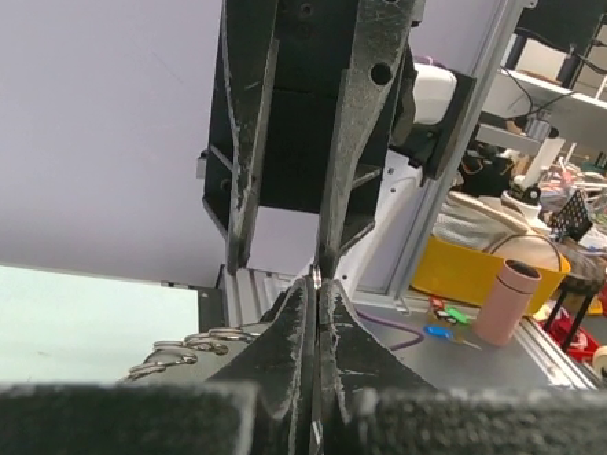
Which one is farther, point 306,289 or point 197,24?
point 197,24

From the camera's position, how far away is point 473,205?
0.93 metres

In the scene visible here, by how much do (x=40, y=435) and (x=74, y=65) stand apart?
0.75 m

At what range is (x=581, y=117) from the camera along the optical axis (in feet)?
3.12

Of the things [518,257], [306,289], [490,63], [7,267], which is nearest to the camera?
[306,289]

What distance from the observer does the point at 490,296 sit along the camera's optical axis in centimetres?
88.4

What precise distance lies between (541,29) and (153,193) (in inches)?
27.51

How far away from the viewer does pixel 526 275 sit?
0.84m

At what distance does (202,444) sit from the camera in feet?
0.11

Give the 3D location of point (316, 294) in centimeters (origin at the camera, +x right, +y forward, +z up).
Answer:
(0.3, 12.9, -1.6)

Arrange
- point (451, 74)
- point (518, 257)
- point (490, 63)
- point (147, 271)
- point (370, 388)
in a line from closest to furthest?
point (370, 388)
point (451, 74)
point (490, 63)
point (147, 271)
point (518, 257)

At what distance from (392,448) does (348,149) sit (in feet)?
0.59

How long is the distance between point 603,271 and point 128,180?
1.75 meters

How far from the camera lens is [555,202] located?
3867mm

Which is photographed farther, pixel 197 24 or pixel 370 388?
pixel 197 24

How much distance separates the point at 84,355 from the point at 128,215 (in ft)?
0.82

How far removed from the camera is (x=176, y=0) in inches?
26.96

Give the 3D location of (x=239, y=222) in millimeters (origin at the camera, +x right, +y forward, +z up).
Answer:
(-23, 195, 2)

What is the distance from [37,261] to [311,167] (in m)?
0.70

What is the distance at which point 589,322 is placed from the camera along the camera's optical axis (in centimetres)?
325.1

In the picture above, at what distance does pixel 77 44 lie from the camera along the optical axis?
687 mm

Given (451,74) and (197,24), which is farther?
(197,24)

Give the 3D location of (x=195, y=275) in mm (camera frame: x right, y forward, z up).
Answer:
(-173, 871, -77)
